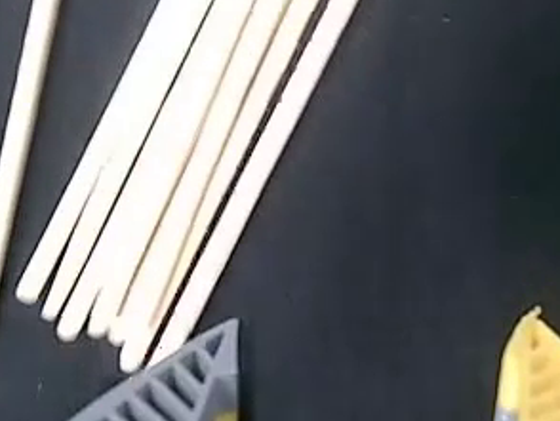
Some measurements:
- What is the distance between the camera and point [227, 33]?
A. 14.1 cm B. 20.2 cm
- B.
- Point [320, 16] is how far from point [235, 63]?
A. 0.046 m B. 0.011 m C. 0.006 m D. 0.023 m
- D.
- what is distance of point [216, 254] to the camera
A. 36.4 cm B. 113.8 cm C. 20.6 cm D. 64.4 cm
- C.
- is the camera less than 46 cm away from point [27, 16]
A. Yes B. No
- A.
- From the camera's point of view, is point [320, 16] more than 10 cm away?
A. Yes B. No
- A.
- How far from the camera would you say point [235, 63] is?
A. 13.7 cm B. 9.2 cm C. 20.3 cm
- C.
